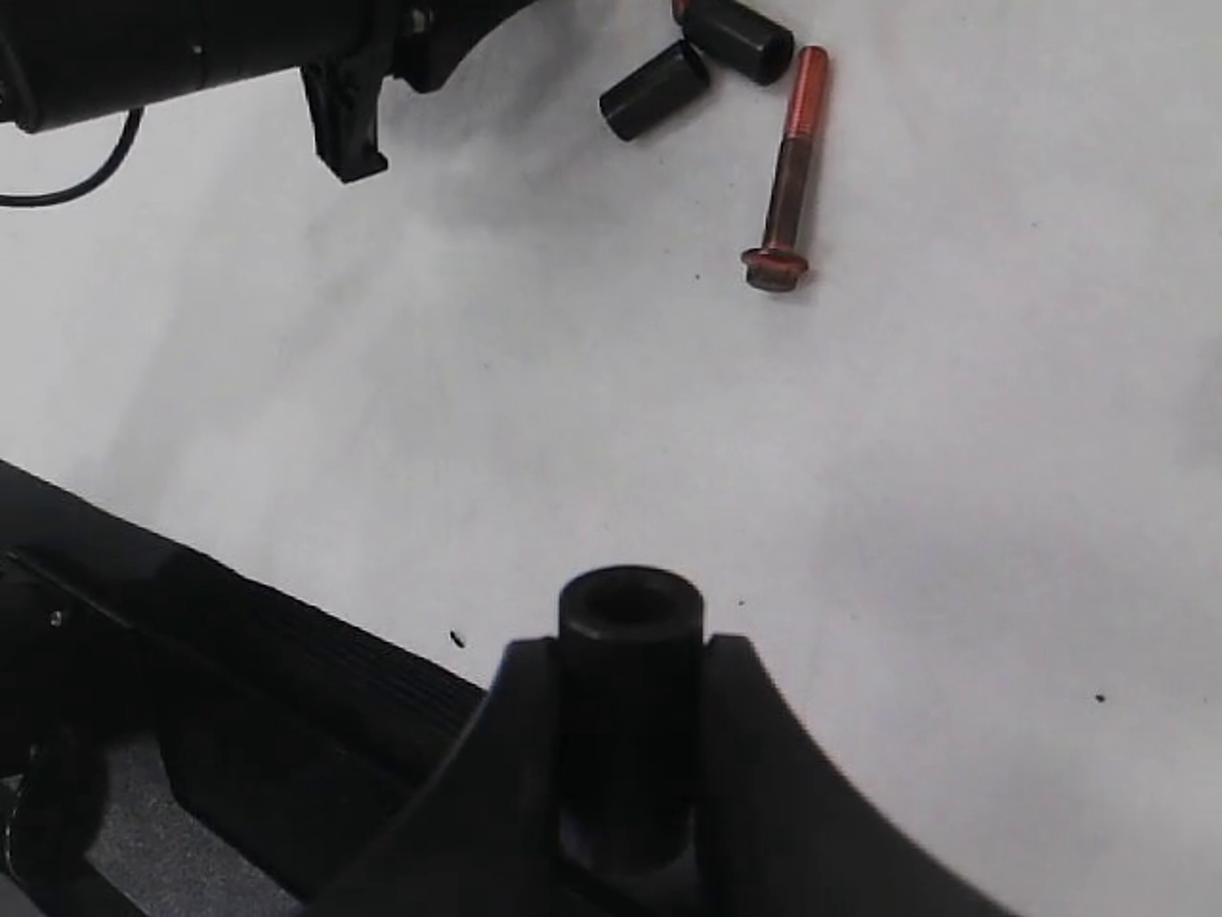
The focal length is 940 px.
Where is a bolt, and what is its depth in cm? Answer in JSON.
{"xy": [774, 266], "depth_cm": 28.3}
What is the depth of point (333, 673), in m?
0.392
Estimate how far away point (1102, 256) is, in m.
0.248
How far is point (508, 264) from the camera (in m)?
0.356
